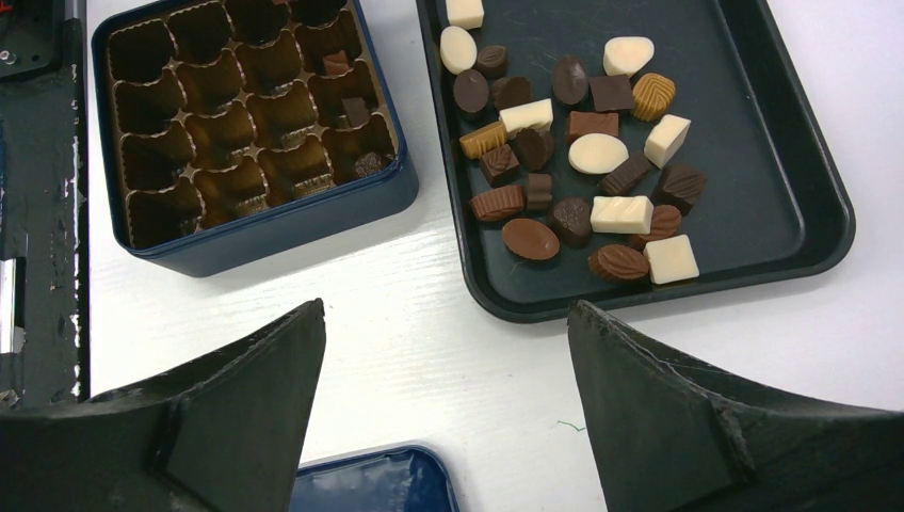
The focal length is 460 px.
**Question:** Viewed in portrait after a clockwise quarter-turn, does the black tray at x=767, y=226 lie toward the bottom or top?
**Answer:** bottom

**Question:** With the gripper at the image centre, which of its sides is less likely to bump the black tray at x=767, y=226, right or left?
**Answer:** left

